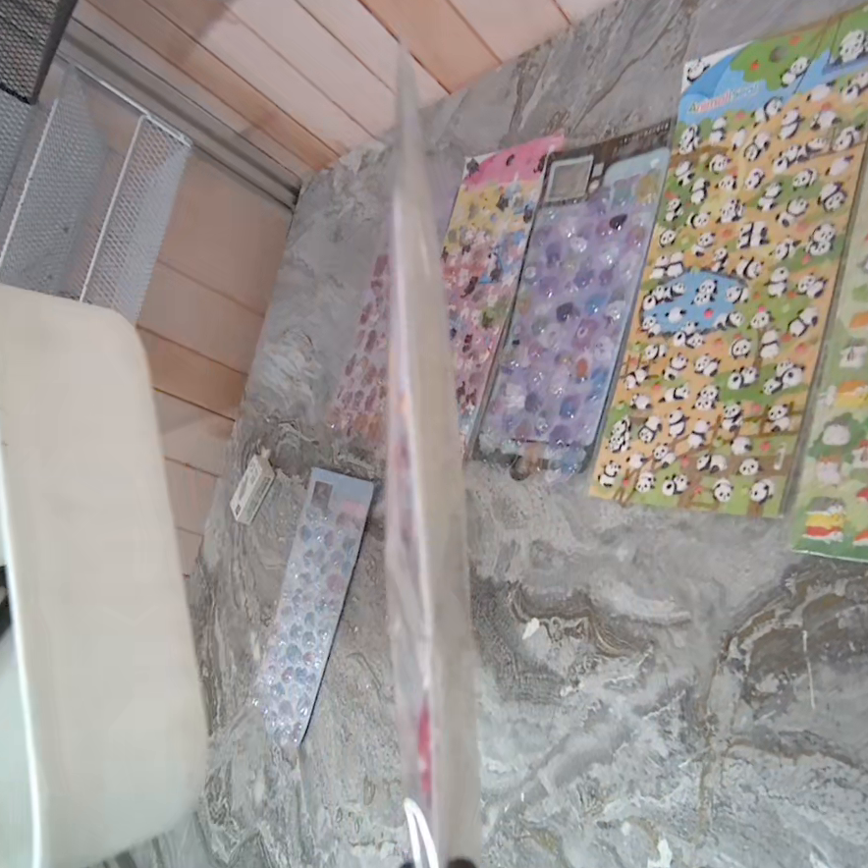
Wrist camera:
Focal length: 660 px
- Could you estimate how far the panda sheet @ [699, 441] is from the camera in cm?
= 30.9
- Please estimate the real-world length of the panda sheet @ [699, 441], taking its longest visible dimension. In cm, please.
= 22.4
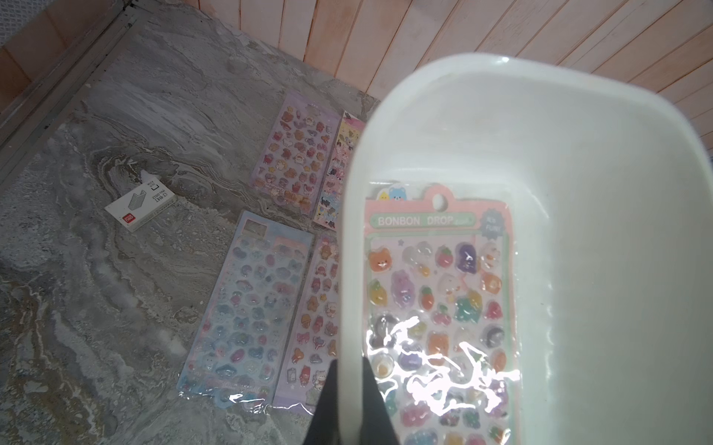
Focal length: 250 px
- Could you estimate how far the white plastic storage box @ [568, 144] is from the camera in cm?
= 10.0
